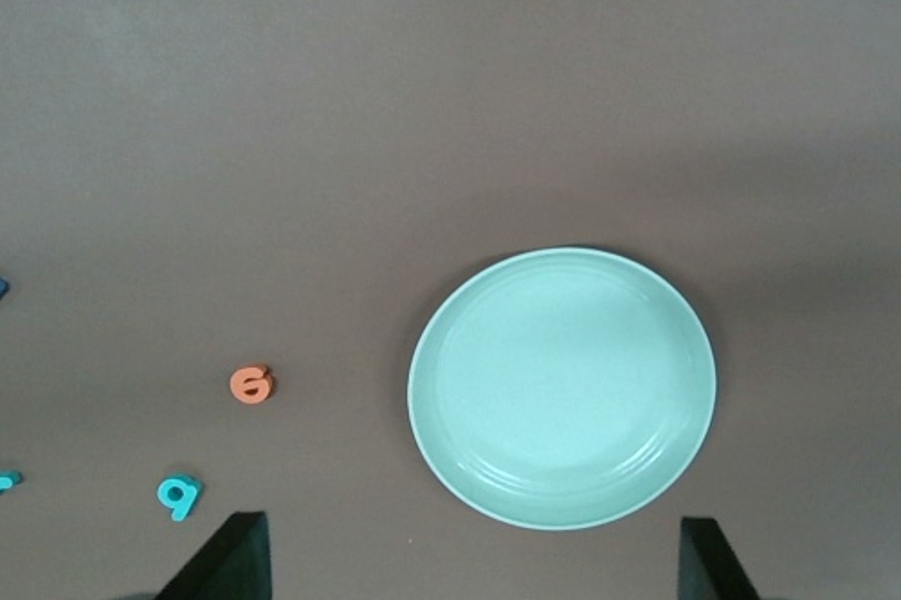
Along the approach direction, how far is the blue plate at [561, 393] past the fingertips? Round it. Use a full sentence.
To be level with the blue plate, the gripper must still advance 12 inches.
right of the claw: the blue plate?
Yes.
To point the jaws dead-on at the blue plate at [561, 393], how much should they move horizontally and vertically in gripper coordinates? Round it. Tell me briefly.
Go 1 inch right and 2 inches down.
